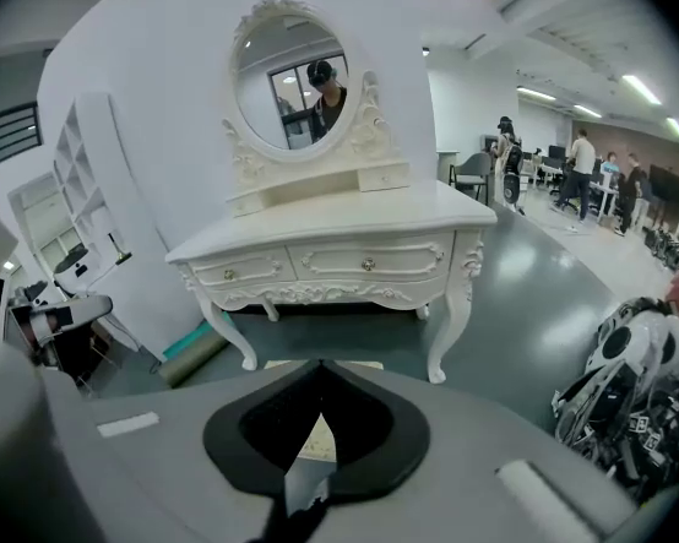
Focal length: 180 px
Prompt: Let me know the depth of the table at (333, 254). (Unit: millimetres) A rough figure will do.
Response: 441 millimetres.

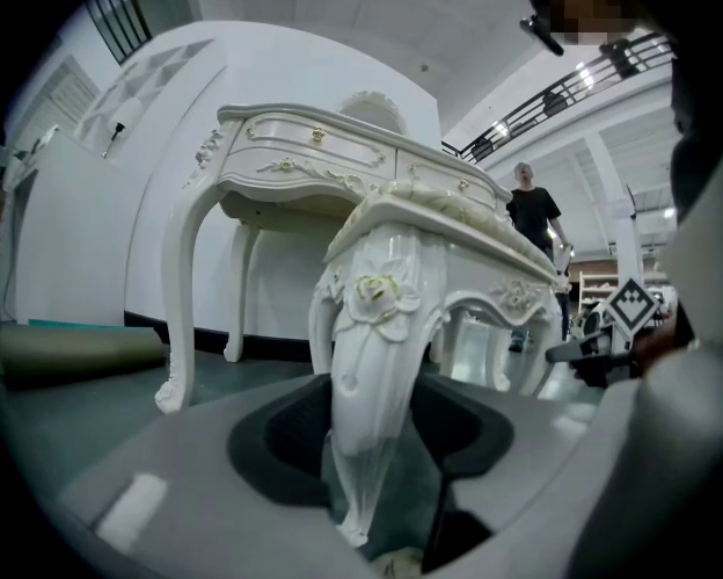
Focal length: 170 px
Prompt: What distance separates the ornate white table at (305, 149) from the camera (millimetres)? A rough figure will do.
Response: I'd estimate 309 millimetres.

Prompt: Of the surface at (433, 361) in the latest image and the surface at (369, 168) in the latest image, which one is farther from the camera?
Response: Looks like the surface at (433, 361) in the latest image.

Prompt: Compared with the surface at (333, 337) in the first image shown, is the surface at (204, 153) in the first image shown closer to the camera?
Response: yes

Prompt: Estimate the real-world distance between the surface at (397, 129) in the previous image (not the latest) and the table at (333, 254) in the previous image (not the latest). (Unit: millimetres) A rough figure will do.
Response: The distance is about 525 millimetres.

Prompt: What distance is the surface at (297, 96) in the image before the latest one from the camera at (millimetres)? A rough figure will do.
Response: Looks like 528 millimetres.

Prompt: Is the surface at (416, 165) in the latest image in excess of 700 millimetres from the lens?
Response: no

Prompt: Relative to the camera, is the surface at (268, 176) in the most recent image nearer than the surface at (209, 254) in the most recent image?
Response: yes

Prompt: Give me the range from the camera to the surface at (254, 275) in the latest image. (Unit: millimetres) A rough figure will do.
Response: About 674 millimetres.

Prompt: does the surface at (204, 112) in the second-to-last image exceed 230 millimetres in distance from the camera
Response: yes

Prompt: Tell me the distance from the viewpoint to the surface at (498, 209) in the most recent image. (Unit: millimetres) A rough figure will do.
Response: It's roughly 478 millimetres from the lens.

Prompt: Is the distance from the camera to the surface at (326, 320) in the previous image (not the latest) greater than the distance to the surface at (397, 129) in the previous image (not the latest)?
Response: yes

